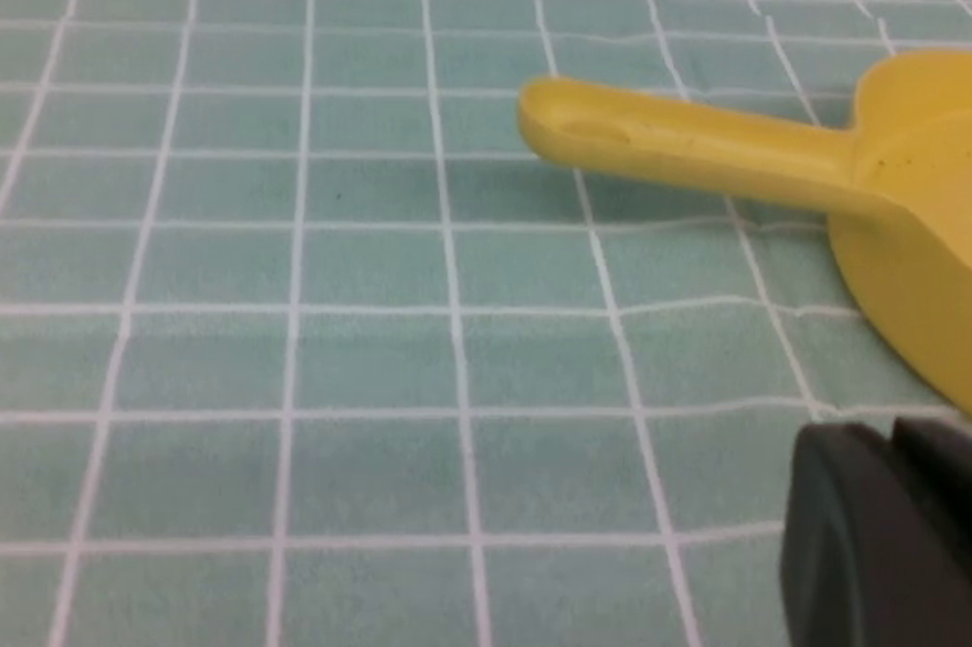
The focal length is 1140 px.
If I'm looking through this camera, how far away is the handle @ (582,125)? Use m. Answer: 0.350 m.
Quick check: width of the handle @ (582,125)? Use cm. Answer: Just about 2.6 cm.
